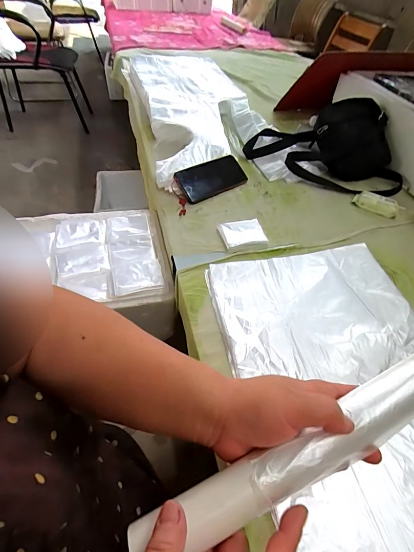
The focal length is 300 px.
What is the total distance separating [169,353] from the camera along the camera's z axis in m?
0.287

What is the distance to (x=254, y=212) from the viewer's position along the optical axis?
623 millimetres

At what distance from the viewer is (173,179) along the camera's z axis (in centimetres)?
65.0

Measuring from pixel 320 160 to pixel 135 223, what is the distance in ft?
1.526

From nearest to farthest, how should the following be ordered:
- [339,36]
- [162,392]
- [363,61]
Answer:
[162,392], [363,61], [339,36]

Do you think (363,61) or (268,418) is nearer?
(268,418)

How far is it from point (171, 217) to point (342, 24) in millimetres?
2004

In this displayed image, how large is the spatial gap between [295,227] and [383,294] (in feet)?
0.650

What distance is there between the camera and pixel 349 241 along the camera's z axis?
0.569 meters

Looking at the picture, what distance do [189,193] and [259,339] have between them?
14.54 inches

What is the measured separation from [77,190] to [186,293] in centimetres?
148.1

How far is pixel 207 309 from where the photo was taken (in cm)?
46.5

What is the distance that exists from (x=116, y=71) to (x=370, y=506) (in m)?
1.625

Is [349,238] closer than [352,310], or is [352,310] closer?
[352,310]

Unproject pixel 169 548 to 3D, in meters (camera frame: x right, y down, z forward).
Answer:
(-0.024, 0.176, 0.196)

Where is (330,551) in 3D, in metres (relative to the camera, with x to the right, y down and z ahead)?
(0.116, 0.259, 0.280)

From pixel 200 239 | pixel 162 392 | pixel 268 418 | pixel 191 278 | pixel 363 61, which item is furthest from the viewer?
pixel 363 61

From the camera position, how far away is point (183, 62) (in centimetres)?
118.1

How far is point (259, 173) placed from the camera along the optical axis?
728 mm

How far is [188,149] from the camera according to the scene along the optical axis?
2.296 ft

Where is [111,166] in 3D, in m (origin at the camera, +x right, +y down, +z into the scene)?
(-0.586, -0.675, 1.861)

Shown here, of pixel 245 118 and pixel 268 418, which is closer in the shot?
pixel 268 418

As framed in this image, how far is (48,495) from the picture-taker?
19.0 cm
